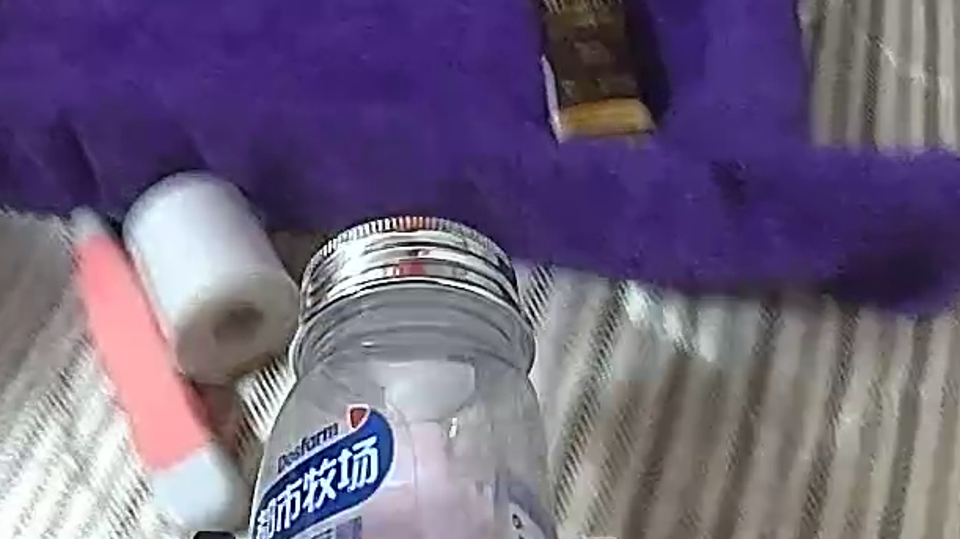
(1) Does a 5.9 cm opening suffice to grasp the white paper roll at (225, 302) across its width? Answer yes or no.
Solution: yes
